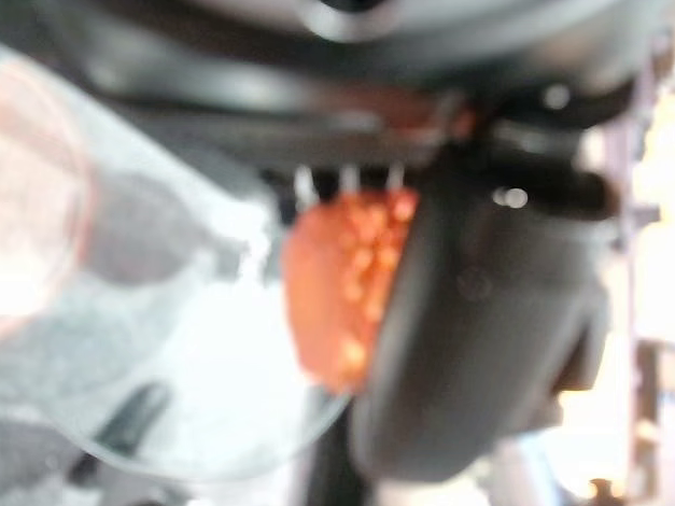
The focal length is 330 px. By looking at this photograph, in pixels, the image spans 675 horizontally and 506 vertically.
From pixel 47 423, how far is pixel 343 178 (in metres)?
0.610

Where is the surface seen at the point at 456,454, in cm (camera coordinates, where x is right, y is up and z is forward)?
(2.9, -4.9, 7.5)

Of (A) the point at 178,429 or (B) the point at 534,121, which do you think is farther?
(A) the point at 178,429

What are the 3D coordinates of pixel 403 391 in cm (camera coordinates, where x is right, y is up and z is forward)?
(1.5, -3.1, 7.1)

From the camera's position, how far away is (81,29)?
0.125ft

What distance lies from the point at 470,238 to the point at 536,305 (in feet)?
0.050

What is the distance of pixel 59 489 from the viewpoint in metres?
0.478

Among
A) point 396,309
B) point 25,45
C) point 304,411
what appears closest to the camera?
point 396,309

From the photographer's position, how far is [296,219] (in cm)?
13.9

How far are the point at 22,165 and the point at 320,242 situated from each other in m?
0.283

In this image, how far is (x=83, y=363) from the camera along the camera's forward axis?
0.265m

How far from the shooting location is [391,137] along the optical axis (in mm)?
62

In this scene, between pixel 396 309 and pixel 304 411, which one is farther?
pixel 304 411

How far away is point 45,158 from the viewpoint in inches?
10.58

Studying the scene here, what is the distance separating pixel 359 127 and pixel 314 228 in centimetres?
7.4

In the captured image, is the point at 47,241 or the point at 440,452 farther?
the point at 47,241

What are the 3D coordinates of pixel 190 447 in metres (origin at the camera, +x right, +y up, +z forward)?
(-0.143, -0.190, 0.317)

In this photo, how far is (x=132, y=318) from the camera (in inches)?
11.45

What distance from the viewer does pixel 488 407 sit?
63 mm

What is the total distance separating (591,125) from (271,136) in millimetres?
52

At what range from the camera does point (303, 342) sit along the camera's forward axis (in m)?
0.136

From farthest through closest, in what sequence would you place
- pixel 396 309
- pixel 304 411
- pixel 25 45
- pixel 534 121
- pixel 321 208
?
pixel 304 411 → pixel 25 45 → pixel 321 208 → pixel 396 309 → pixel 534 121

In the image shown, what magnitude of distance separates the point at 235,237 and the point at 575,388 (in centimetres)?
32.3
